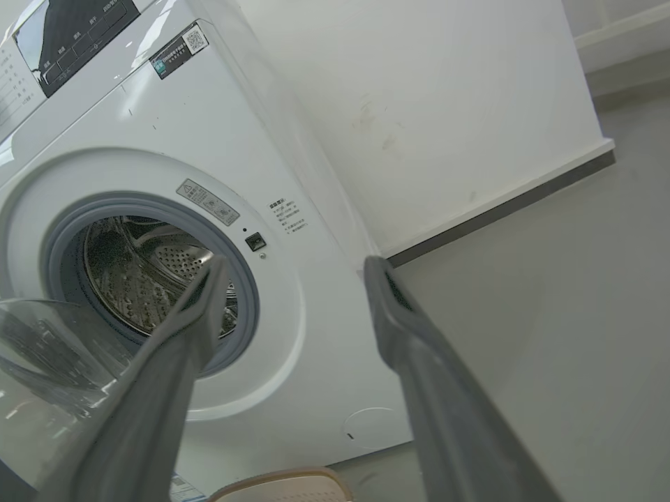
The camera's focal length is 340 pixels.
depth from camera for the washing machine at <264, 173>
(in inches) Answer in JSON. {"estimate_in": 15.9}
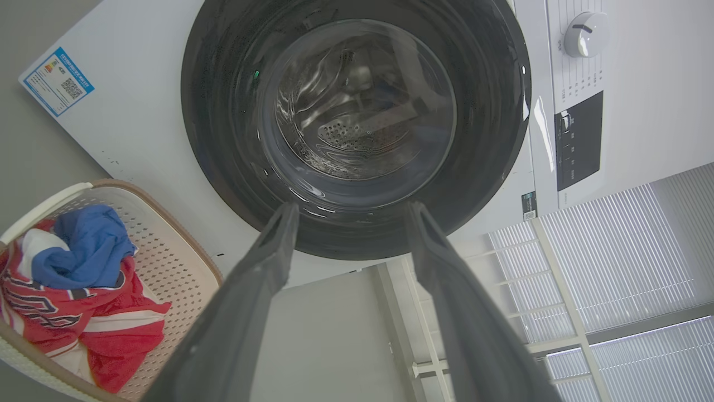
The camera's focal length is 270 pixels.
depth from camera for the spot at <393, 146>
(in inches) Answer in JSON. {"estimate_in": 19.4}
